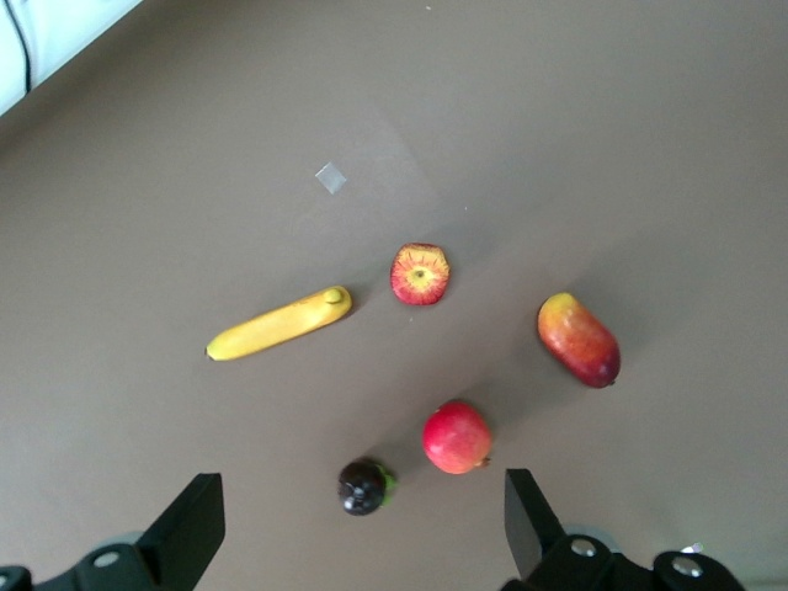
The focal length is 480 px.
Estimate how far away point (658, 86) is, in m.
0.531
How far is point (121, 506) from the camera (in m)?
0.622
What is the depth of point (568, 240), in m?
0.558
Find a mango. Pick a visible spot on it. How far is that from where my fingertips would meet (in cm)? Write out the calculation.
Where the fingertips would meet: at (367, 481), depth ~ 16.4 cm
Mango: at (576, 340), depth ~ 52.6 cm
Ahead = object depth - fingertip depth = 52.6 - 16.4 = 36.2 cm
Right of the fingertips ~ 20.8 cm
Down from the fingertips ~ -1.8 cm
Total distance = sqrt(ahead**2 + right**2 + down**2) = sqrt(36.2**2 + 20.8**2 + (-1.8)**2) = 41.8 cm
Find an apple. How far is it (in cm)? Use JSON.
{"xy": [420, 275], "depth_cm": 50.9}
